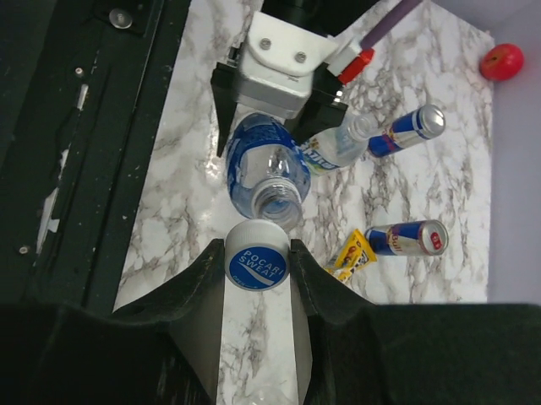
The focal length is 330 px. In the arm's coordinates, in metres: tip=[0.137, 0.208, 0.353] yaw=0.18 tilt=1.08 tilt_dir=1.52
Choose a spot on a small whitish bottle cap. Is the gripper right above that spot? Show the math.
Small whitish bottle cap: at (256, 244)
Spot straight below the gripper: (259, 248)
Offset right in the image ≈ -0.006 m
Offset up in the image ≈ 0.001 m
Image right, in the arm's axes = (cos(yaw), sin(yaw)) = (cos(0.18), sin(0.18)) = (0.984, 0.179)
Image up, in the arm's axes = (-sin(yaw), cos(yaw)) = (-0.179, 0.984)
Move = offset right * image right + offset up * image up = -0.006 * (0.984, 0.179) + 0.001 * (-0.179, 0.984) = (-0.006, 0.000) m
Goal = tip + move = (0.137, 0.208) + (-0.006, 0.000) = (0.131, 0.208) m
Distance to move = sqrt((-0.006)^2 + 0.000^2) = 0.006 m
Lined up (within 0.02 m)? 0.006 < 0.02, so yes
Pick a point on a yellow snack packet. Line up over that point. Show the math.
Yellow snack packet: at (356, 253)
Spot straight below the gripper: (259, 248)
Offset right in the image ≈ 0.286 m
Offset up in the image ≈ 0.000 m
Image right, in the arm's axes = (cos(yaw), sin(yaw)) = (cos(0.18), sin(0.18)) = (0.984, 0.179)
Image up, in the arm's axes = (-sin(yaw), cos(yaw)) = (-0.179, 0.984)
Move = offset right * image right + offset up * image up = 0.286 * (0.984, 0.179) + 0.000 * (-0.179, 0.984) = (0.281, 0.051) m
Goal = tip + move = (0.137, 0.208) + (0.281, 0.051) = (0.418, 0.259) m
Distance to move = sqrt(0.281^2 + 0.051^2) = 0.286 m
Lined up before moving (within 0.02 m)? 0.286 >= 0.02, so no
